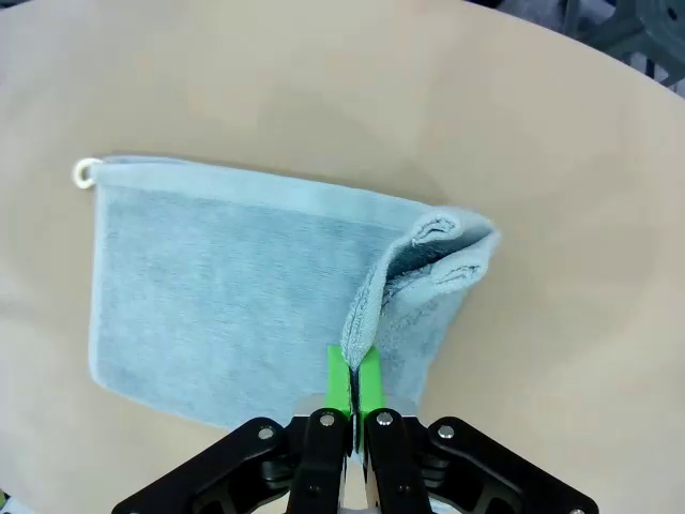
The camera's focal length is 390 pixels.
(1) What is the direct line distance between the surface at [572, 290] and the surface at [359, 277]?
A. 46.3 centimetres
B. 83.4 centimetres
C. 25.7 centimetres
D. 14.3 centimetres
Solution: D
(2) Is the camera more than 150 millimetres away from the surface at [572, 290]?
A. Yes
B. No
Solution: A
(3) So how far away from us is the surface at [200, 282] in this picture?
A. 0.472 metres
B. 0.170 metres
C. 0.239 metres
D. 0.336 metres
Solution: C
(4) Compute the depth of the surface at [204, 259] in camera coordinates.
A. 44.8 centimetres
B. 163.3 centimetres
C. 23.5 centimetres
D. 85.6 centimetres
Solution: C
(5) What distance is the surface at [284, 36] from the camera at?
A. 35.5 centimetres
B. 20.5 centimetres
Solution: B
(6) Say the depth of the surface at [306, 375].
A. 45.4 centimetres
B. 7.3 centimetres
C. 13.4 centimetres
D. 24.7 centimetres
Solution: D
